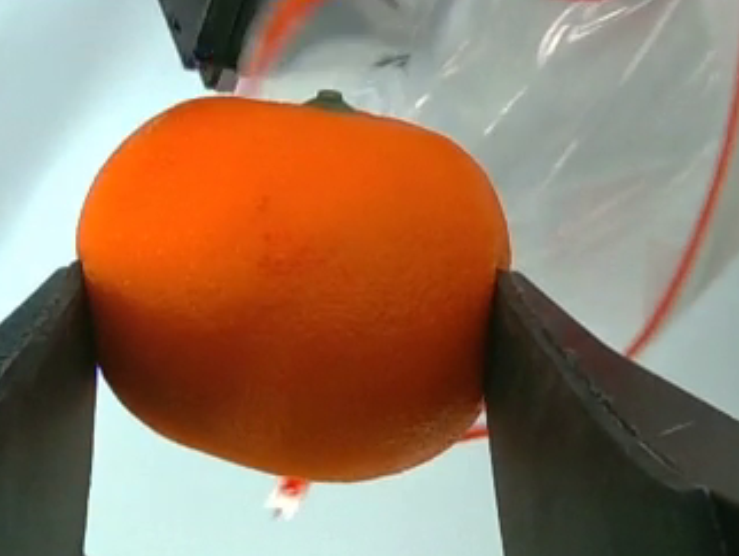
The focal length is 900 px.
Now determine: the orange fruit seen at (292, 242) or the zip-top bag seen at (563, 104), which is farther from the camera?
The zip-top bag

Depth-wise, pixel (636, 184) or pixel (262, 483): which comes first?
Pixel (636, 184)

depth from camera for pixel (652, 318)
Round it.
Approximately 34 cm

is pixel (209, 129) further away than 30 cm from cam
No

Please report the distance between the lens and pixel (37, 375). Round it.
Approximately 10 cm

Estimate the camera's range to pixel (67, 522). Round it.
Approximately 12 cm

